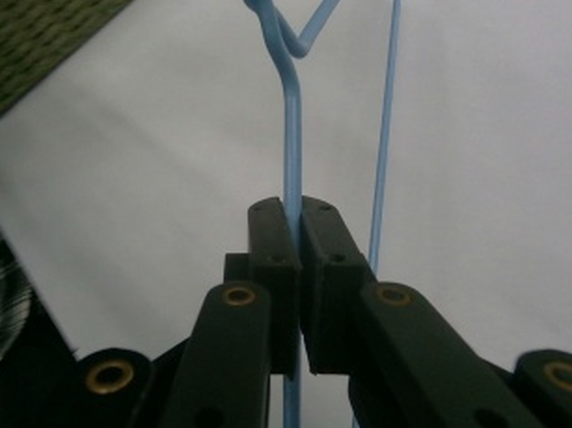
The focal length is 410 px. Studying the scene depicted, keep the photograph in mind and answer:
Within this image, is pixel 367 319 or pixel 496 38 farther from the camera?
pixel 496 38

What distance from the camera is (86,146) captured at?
30.5cm

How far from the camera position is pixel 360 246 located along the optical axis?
227 millimetres

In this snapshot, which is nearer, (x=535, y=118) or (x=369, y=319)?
(x=369, y=319)

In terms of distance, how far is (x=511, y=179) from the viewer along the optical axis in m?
0.224

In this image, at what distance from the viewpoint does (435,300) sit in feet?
0.681

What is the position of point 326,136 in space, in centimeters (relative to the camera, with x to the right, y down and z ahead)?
(2.5, -4.9, 26.0)

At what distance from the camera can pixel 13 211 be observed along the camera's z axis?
29.5 centimetres

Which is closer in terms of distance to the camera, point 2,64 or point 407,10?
point 407,10

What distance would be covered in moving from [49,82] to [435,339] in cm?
39.3

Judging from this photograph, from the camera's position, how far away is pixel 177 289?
24.0 cm

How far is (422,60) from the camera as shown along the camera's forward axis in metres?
0.267

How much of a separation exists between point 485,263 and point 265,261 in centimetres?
17.0

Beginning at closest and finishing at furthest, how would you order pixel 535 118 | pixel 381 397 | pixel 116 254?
pixel 381 397 → pixel 535 118 → pixel 116 254

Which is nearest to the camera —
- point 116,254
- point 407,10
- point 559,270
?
point 559,270

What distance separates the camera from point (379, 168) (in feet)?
0.797

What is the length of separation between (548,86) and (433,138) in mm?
69

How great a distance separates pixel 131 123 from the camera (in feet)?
0.995

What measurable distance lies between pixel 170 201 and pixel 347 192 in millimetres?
116

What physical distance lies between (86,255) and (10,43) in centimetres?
20.1

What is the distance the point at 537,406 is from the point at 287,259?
0.042 m

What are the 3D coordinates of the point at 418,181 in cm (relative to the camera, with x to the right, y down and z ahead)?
(7.4, -1.8, 23.4)

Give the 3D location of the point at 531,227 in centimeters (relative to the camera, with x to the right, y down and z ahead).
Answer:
(12.2, 0.7, 21.2)
